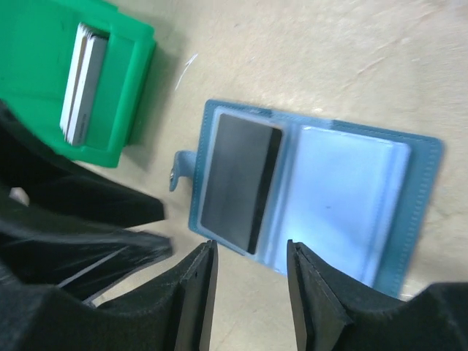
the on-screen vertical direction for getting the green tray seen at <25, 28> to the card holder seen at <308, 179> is down
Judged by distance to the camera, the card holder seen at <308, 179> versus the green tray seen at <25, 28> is closer.
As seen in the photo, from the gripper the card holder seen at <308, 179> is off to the right.
